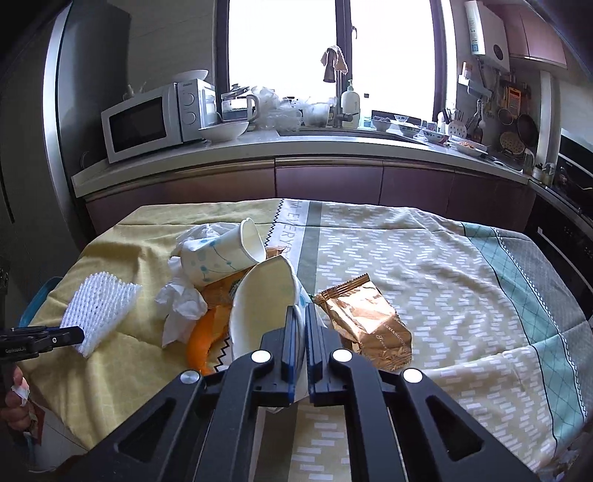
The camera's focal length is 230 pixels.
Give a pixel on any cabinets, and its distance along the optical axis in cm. [326, 182], 66 centimetres
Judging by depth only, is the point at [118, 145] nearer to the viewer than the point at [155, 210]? no
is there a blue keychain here no
